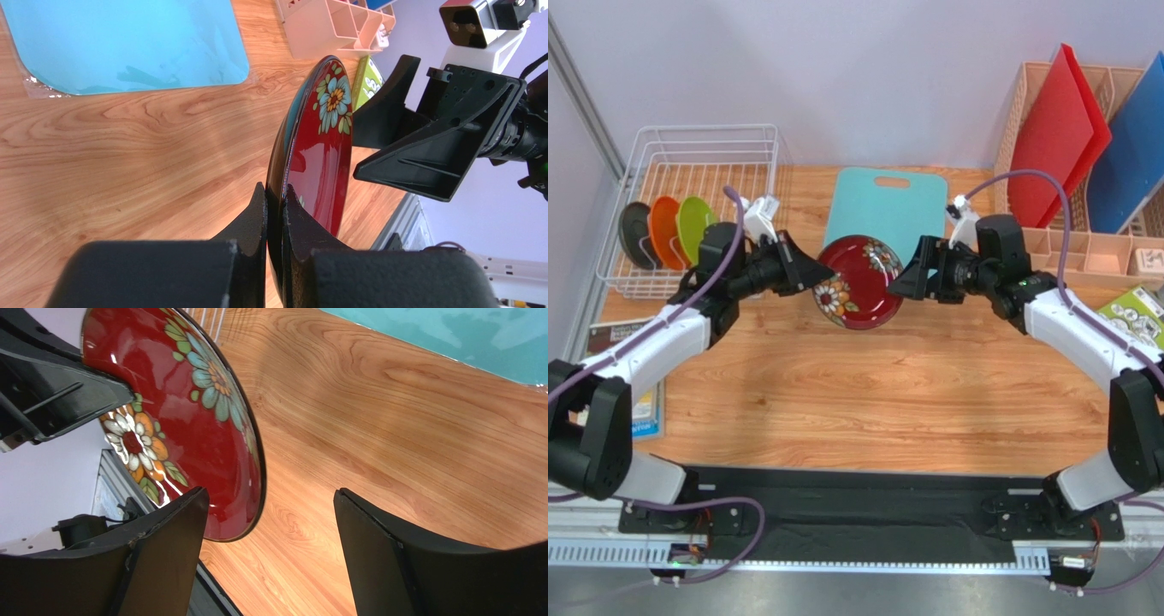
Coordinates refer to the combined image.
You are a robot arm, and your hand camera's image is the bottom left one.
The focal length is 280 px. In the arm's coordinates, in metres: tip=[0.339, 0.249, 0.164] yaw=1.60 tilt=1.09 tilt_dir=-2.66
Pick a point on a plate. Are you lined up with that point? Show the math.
Plate: at (186, 417)
Going straight down, the gripper lands at: (269, 492)
Offset right in the image ~ -0.050 m
Offset up in the image ~ 0.044 m
Image right, in the arm's axes = (cos(yaw), sin(yaw)) = (cos(1.60), sin(1.60)) = (-0.029, 1.000)
Image up, in the arm's axes = (-sin(yaw), cos(yaw)) = (-1.000, -0.029)
Move = offset right * image right + offset up * image up = -0.050 * (-0.029, 1.000) + 0.044 * (-1.000, -0.029) = (-0.043, -0.051) m
Goal = tip + move = (0.339, 0.249) + (-0.043, -0.051) = (0.296, 0.198) m
Length of the move = sqrt((-0.043)**2 + (-0.051)**2) = 0.067 m
Lined up (within 0.02 m)? 0.067 >= 0.02, so no
